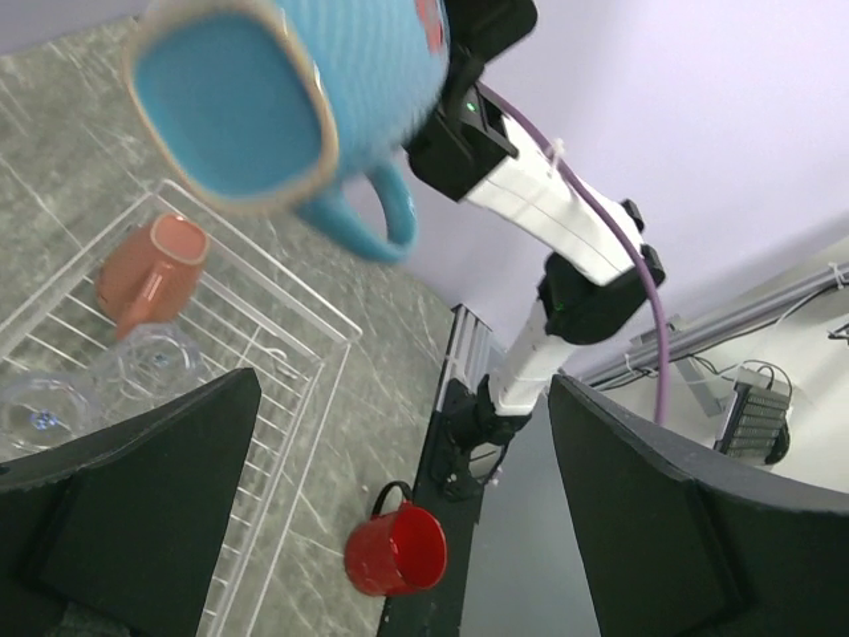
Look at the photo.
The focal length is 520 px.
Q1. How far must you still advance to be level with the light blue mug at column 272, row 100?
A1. It's 3.3 cm.

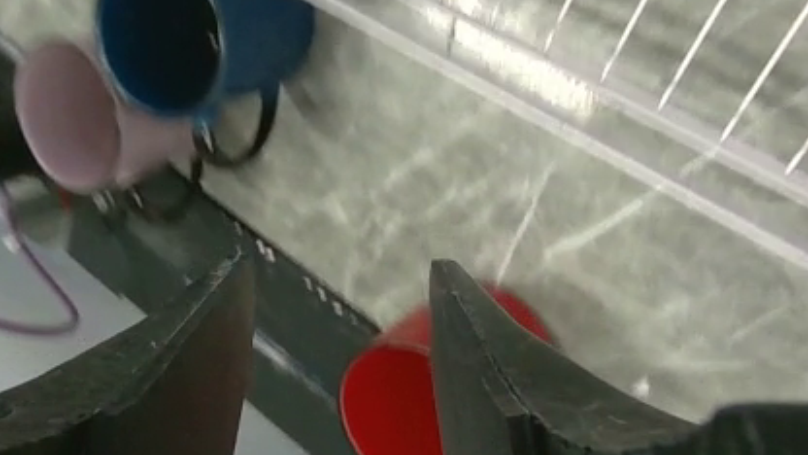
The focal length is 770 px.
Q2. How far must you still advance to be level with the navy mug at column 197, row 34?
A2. It's 27.2 cm.

